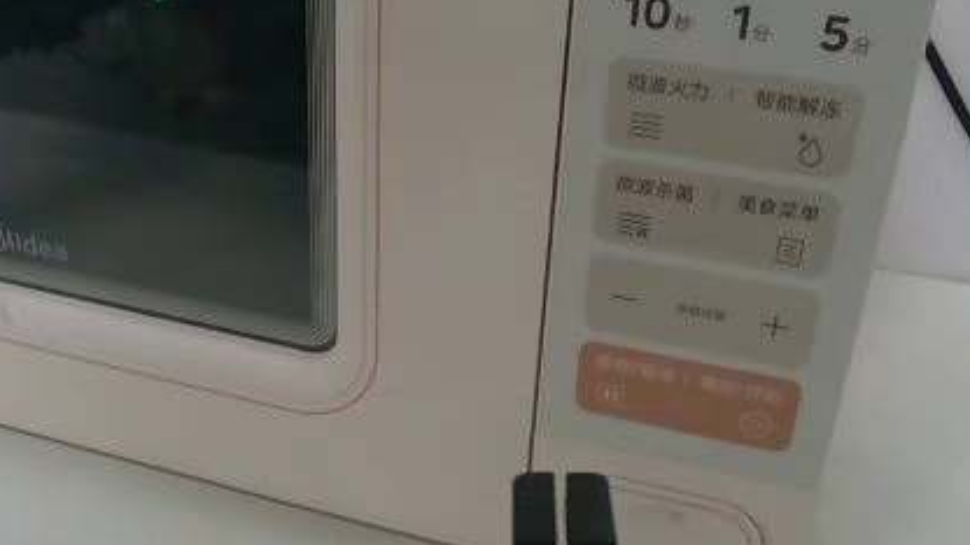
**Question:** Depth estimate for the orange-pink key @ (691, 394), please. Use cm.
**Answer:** 24.2 centimeters

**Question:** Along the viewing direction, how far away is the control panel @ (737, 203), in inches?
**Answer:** 8.7 inches

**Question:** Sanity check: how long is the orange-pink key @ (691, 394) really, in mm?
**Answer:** 57 millimeters

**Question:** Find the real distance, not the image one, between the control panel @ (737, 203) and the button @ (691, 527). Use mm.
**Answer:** 99 millimeters

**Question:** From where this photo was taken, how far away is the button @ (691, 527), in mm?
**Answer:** 257 millimeters

